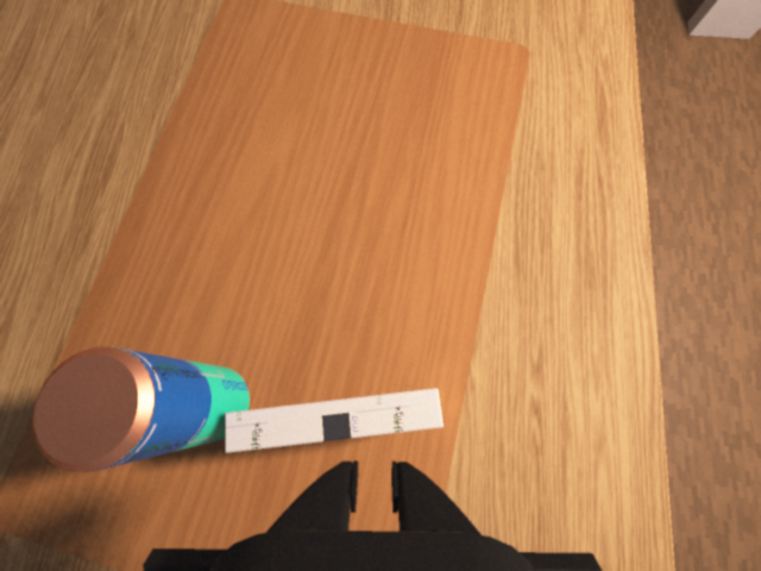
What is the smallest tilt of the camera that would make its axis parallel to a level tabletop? 74°.
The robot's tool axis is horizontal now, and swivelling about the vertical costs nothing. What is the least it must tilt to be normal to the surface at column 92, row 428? 90°.
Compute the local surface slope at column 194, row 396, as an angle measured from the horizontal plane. 90°.
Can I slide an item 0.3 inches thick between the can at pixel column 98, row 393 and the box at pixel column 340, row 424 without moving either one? No.
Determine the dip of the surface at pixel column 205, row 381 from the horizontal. 90°.
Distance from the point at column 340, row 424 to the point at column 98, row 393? 4.8 inches.
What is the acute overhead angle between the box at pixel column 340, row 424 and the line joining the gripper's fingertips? 7°.
